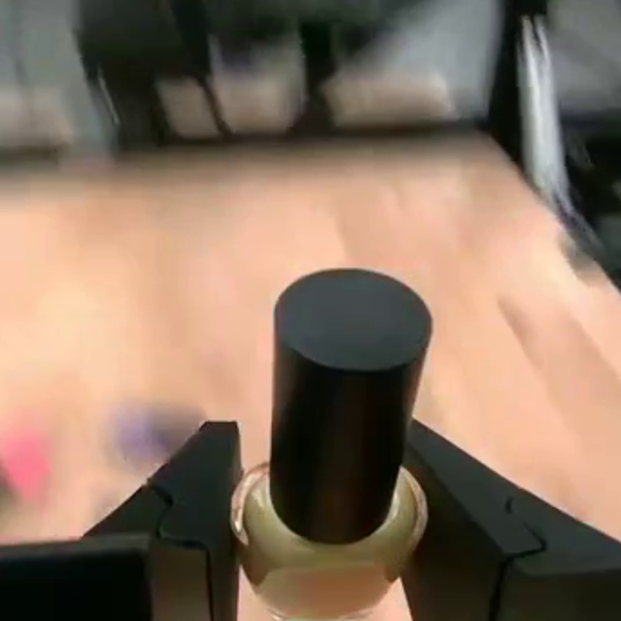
Prompt: What is the maximum extent of the dark cap? Answer in cm.
Response: roughly 3.4 cm

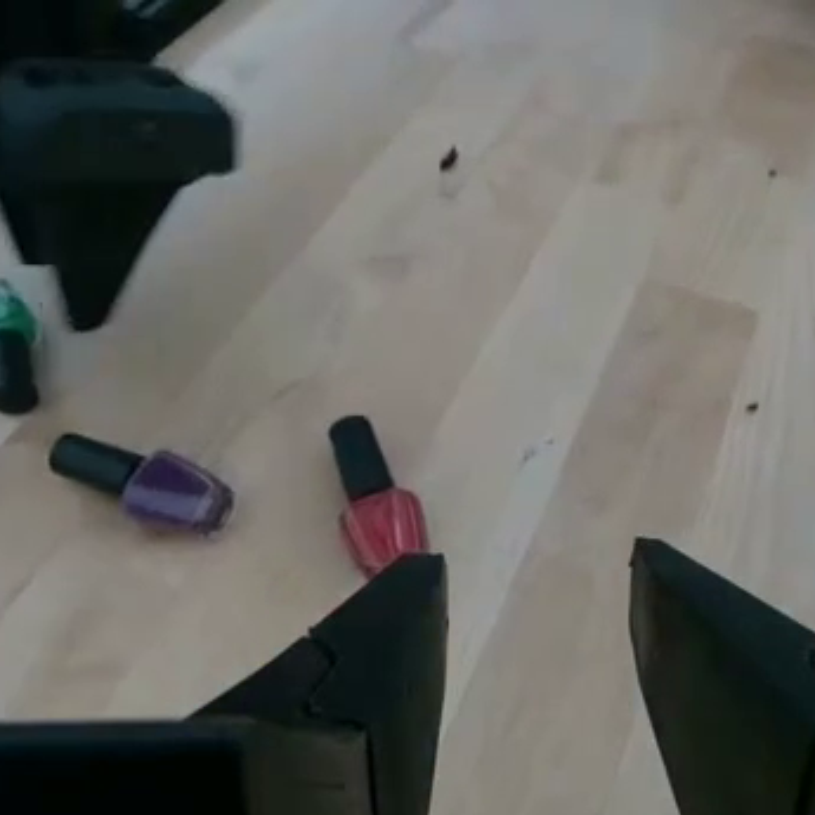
Prompt: What is the maximum extent of the purple bottle at pixel x=178, y=497? Answer in cm.
Response: roughly 6.3 cm

